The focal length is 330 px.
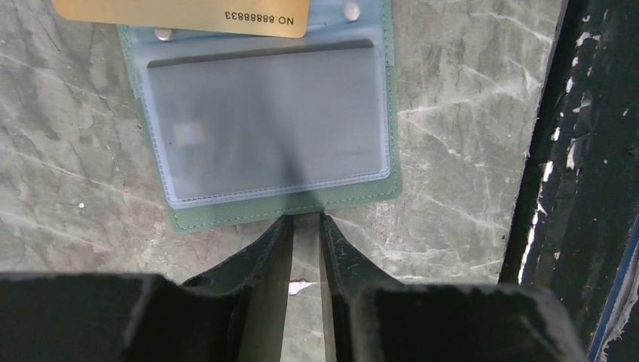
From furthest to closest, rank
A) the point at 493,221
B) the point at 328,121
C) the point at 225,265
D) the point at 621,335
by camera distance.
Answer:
the point at 621,335
the point at 493,221
the point at 328,121
the point at 225,265

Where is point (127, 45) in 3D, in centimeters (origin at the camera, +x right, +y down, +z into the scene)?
(-7.2, -5.2, 12.2)

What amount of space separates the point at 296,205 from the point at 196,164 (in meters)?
0.046

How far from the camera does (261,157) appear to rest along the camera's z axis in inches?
5.36

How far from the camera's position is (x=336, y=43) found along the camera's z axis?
0.423 feet

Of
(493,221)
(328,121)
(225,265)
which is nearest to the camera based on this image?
(225,265)

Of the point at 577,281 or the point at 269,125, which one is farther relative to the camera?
the point at 577,281

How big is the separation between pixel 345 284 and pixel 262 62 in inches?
3.60

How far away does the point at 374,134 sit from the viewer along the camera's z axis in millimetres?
141

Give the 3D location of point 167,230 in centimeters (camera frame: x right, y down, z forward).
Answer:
(-6.9, 2.2, 14.7)

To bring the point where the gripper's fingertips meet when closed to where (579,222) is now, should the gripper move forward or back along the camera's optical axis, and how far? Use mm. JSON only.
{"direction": "forward", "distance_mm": 22}

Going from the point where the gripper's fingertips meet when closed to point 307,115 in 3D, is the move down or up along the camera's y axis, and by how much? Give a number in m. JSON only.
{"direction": "up", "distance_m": 0.045}

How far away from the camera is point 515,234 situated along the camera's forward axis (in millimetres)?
170

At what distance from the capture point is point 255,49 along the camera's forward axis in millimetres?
124

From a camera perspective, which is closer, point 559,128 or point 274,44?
point 274,44

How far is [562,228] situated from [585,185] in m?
0.025

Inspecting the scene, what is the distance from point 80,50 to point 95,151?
3.9cm

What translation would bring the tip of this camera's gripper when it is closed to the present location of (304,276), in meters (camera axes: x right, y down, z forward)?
(-0.001, 0.029, 0.013)

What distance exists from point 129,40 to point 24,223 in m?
0.092

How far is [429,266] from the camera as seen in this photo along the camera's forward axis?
170 mm

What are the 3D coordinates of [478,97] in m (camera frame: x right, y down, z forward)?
(0.072, -0.038, 0.146)

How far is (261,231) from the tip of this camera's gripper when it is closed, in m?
0.021

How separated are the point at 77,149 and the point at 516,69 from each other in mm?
192

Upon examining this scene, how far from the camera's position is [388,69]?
137mm

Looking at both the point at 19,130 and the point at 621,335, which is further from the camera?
the point at 621,335

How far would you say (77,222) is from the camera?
0.142m

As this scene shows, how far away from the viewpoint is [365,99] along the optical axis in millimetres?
137
